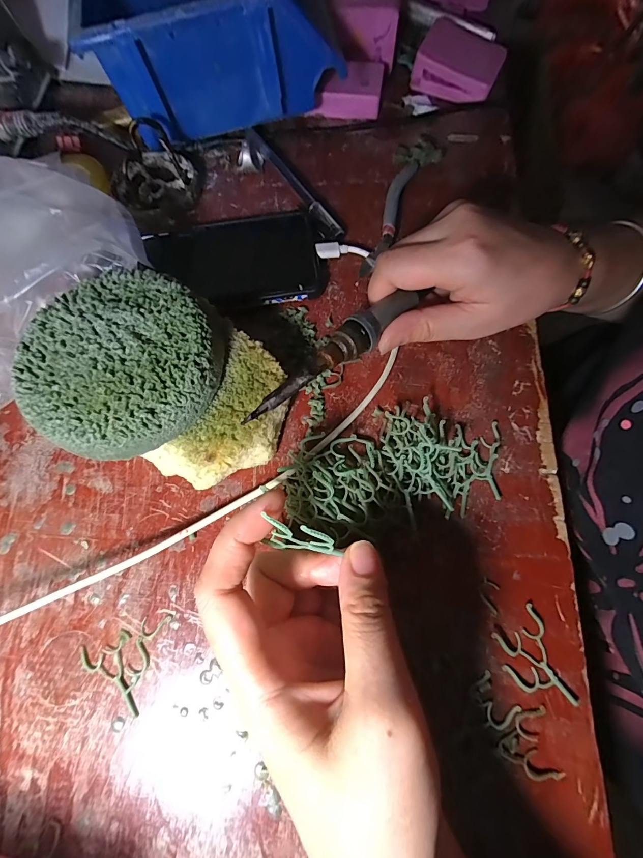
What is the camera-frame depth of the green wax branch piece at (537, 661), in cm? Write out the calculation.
Edges: (527, 602), (576, 707)
True size across the line of sight ~ 6.1 cm
Apparent size = sqrt((576 - 527)**2 + (707 - 602)**2) = 116 px
Focal length ~ 360 px
Distance from the camera = focal length * true size / apparent size = 360 * 6.1 / 116 = 18.9 cm
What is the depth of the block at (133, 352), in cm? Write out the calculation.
Edges: (12, 364), (226, 363)
True size across the line of sight ~ 11.2 cm
Apparent size = sqrt((226 - 12)**2 + (364 - 363)**2) = 214 px
Distance from the camera = focal length * true size / apparent size = 360 * 11.2 / 214 = 18.8 cm
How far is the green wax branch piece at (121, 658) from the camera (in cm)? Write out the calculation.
Edges: (170, 612), (133, 717)
True size across the line of sight ~ 6.0 cm
Apparent size = sqrt((170 - 133)**2 + (717 - 612)**2) = 111 px
Distance from the camera = focal length * true size / apparent size = 360 * 6.0 / 111 = 19.5 cm
